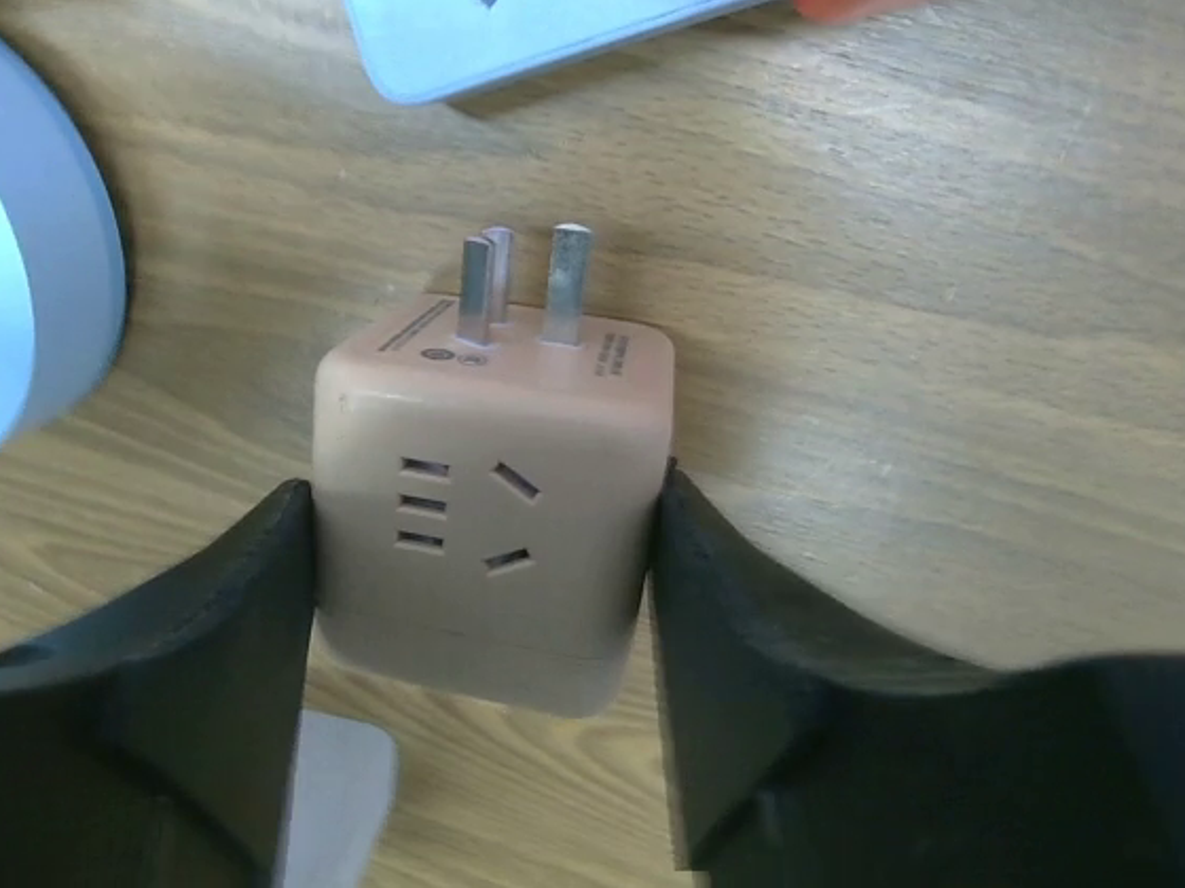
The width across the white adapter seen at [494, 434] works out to 5.2 centimeters.
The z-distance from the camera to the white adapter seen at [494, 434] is 11.9 centimeters.
